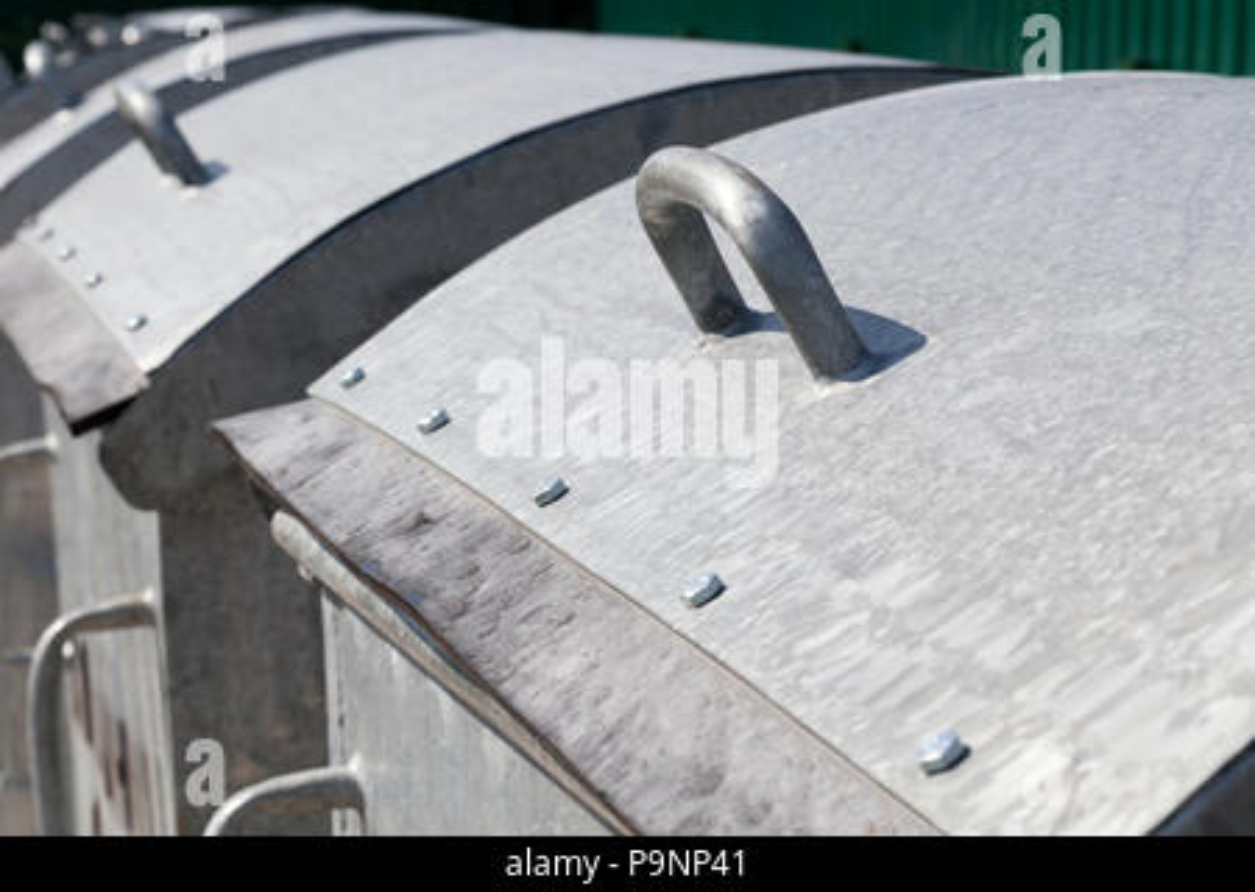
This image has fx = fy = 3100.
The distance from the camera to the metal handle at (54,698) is 2.89 metres.
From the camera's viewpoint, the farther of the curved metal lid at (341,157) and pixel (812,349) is the curved metal lid at (341,157).
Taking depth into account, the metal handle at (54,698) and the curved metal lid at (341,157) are 0.58 metres apart.
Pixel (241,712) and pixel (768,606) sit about 1.10 metres from each other.
